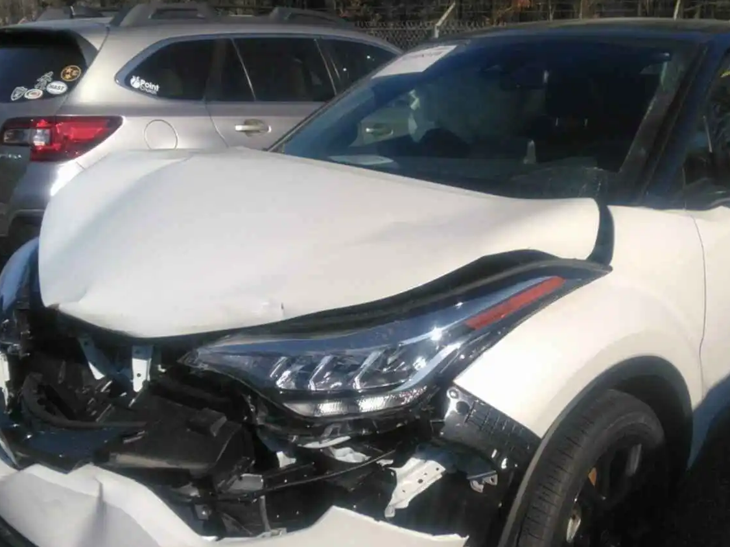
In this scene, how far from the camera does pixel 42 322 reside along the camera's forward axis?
2.51 m

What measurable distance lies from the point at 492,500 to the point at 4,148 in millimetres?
4503

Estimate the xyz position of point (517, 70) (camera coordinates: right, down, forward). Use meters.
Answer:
(0.55, -0.73, 3.46)

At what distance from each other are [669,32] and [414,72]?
966 millimetres

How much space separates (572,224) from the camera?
2.49 m

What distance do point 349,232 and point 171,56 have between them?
13.3ft

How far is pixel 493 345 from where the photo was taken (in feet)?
6.77

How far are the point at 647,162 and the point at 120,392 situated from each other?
167cm

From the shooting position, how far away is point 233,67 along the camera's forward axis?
248 inches

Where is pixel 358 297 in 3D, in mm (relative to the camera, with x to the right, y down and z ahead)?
(-14, 52, 2108)

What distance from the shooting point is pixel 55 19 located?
22.1ft

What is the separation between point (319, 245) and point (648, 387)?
3.18ft

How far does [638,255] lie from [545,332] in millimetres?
540

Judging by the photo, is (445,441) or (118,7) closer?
(445,441)

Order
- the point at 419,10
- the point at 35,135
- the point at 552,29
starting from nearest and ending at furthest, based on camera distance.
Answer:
the point at 552,29
the point at 35,135
the point at 419,10

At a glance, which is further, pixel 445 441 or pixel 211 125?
pixel 211 125

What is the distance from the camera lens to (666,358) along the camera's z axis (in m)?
2.54

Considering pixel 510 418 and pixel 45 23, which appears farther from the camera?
pixel 45 23

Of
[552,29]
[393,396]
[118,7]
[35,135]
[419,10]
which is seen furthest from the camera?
[419,10]

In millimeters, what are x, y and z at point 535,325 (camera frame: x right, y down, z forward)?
(387, 117, 2161)

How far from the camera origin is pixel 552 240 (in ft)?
7.97

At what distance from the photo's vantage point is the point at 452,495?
1.94 m

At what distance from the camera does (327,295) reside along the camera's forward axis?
2.11 meters
